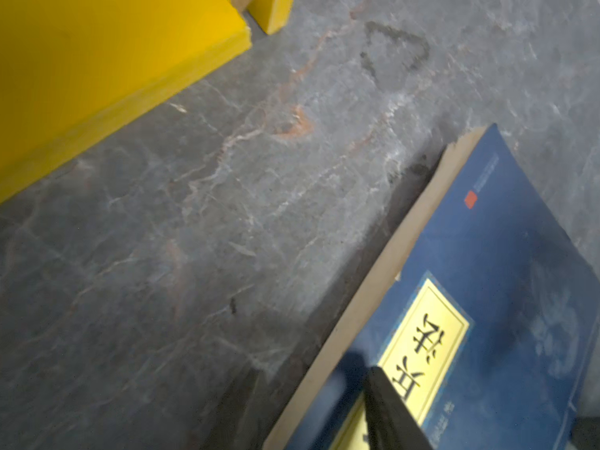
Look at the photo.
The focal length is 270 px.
Input: How much left-right adjustment before the fingers are lined up with the cover at 501,267?
Output: 9.2 cm to the right.
Input: How far forward of the tool tip is the cover at 501,267, along the tool axis?
Output: 4.5 cm.
